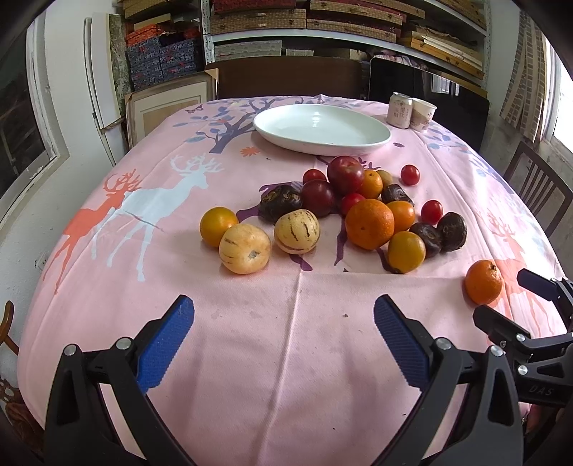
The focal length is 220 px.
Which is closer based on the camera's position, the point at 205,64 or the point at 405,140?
the point at 405,140

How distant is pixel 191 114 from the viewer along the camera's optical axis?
534mm

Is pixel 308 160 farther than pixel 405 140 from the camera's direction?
No

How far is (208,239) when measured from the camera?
191mm

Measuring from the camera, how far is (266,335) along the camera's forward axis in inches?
5.84

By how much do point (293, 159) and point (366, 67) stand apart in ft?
3.703

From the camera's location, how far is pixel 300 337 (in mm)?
147

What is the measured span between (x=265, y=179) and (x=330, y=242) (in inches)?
5.03

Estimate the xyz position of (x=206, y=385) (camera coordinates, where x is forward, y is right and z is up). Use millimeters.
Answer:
(119, -53, -102)

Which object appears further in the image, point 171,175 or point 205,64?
point 205,64

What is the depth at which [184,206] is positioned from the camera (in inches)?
9.74

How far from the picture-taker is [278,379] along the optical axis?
0.410 feet

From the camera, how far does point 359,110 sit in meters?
0.530

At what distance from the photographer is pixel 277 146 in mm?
346

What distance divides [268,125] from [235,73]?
95.1cm

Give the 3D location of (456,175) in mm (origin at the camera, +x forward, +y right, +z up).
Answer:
(314, 331, 117)

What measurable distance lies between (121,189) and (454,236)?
0.445 metres

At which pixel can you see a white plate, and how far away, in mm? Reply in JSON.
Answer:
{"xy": [321, 129], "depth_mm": 399}
